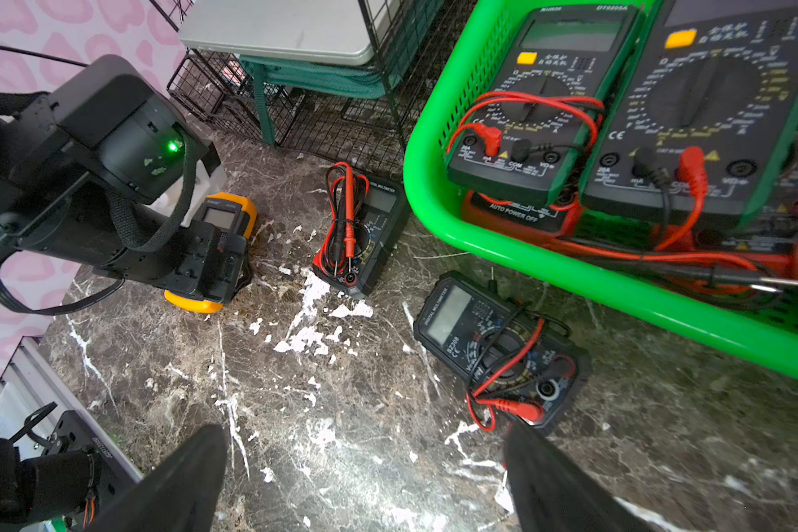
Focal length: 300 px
- Is the green basket located at (470,64) to the left of the tool center point of the end effector?
= No.
- Compared to the green basket located at (470,64), is the orange multimeter located at (228,210) more to the left or to the right in this photo?
= left
- Destination is the green basket located at (470,64). Moving the orange multimeter located at (228,210) there: closer to the camera or farther from the camera?
= closer
- Direction in the image for moving the green basket located at (470,64) to the orange multimeter located at (228,210)? Answer up or down.
= down
